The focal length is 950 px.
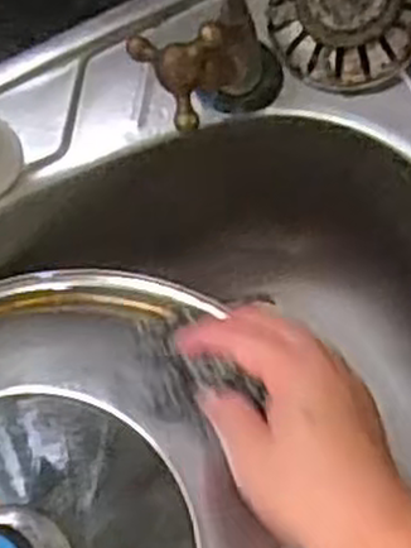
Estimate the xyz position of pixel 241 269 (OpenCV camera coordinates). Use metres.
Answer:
(0.022, -0.002, 0.588)

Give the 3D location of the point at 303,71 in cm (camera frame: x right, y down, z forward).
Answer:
(4.7, -9.7, 46.5)

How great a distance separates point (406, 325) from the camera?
1.817 ft

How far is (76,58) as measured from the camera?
1.602 ft

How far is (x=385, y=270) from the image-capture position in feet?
1.830

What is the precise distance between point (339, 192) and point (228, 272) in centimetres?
8.4

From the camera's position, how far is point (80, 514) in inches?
19.79

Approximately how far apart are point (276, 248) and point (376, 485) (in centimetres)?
25.8

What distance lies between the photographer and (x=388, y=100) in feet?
1.513

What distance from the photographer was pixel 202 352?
0.418 m

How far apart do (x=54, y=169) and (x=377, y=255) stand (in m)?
0.198

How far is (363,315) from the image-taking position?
566 millimetres

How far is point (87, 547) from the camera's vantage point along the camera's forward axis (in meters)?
0.500

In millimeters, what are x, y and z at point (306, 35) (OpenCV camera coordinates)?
(48, -112, 461)

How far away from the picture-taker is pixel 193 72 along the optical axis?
421 millimetres

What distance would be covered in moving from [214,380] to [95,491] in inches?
5.14
